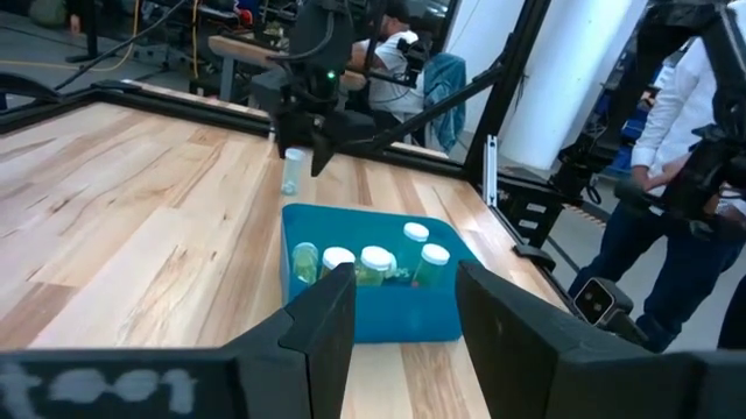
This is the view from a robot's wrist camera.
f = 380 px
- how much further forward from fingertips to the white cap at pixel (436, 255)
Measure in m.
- The approach-axis offset between the TCP and the white cap at pixel (436, 255) is 0.241 m.
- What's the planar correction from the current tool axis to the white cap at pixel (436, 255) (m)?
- The alignment correction needed for the white cap at pixel (436, 255) in gripper coordinates is 0.049 m to the right and 0.111 m down.
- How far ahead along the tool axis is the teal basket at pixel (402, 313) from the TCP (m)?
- The approach depth from the fingertips to the teal basket at pixel (402, 313) is about 0.180 m.
